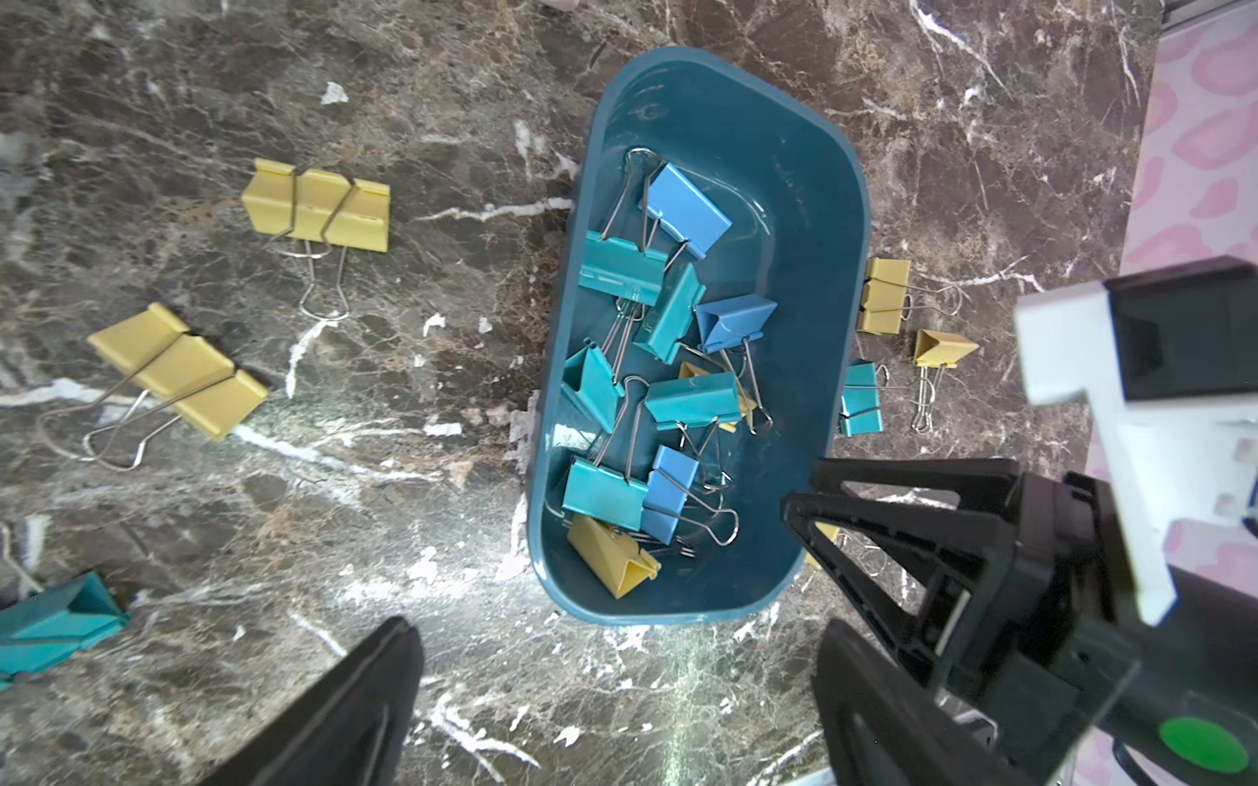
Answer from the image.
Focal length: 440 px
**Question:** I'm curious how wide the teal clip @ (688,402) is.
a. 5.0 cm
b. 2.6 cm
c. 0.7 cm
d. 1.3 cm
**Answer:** b

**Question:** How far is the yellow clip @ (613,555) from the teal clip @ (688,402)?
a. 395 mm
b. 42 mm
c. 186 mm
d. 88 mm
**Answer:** d

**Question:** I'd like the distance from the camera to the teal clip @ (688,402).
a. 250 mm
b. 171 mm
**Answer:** a

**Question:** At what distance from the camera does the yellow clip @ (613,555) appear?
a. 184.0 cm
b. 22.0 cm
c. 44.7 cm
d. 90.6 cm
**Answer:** b

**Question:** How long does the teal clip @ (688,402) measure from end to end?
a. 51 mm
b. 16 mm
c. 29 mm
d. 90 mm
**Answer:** a

